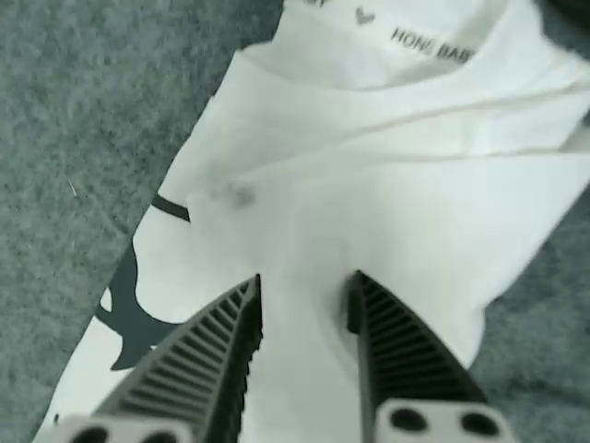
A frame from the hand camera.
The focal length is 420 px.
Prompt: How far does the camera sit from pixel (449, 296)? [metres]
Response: About 0.140 metres from the camera.

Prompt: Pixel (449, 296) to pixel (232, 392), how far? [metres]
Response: Close to 0.082 metres.

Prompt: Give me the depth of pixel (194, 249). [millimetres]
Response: Depth: 159 millimetres.

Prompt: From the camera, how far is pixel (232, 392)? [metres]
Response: Its depth is about 0.093 metres.

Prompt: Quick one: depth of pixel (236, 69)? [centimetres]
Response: About 15.7 centimetres from the camera.

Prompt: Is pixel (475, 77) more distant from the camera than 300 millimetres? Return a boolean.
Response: false

